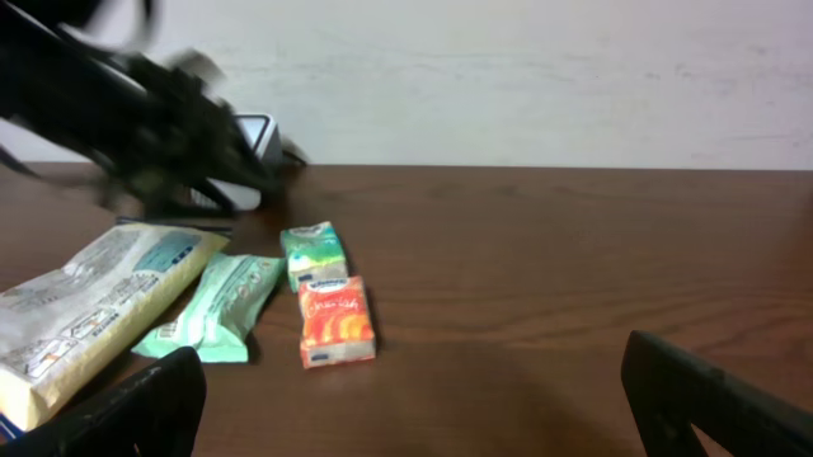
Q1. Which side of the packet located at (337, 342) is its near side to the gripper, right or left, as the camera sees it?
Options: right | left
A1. right

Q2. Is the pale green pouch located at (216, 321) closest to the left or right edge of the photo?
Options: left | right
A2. left

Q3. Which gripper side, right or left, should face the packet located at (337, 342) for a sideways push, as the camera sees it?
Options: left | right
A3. left

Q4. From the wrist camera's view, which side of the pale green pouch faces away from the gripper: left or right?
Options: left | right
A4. left

